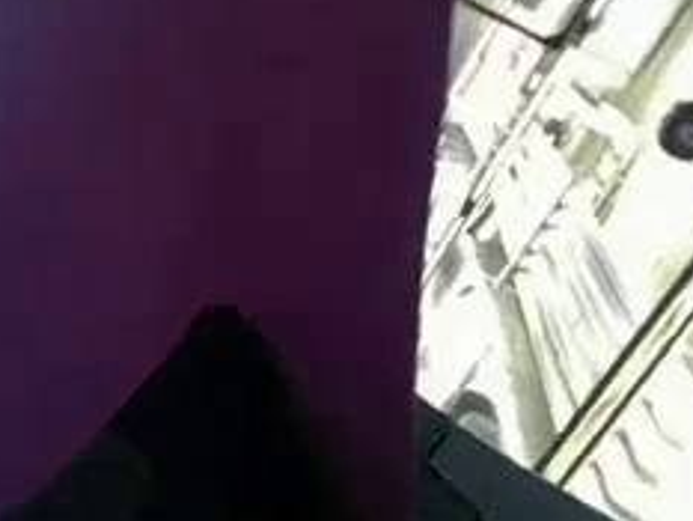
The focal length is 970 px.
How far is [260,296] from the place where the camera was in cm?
10.1

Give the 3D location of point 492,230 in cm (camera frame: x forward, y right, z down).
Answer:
(484.0, 67.0, -15.2)

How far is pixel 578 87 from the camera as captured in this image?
15.377ft

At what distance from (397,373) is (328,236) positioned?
0.016 m

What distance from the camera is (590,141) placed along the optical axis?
184.86 inches

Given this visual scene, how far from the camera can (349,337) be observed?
0.264ft

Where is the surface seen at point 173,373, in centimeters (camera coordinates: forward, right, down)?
(8.4, -1.5, 1.0)

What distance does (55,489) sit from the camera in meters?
0.063

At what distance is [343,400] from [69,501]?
0.025m

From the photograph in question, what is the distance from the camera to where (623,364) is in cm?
316.3

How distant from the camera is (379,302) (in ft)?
0.255

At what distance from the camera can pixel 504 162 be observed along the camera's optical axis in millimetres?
4786

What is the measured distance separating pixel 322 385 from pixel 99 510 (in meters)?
0.026

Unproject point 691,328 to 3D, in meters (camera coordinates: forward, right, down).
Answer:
(3.141, 1.005, 0.195)

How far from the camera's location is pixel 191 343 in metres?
0.091
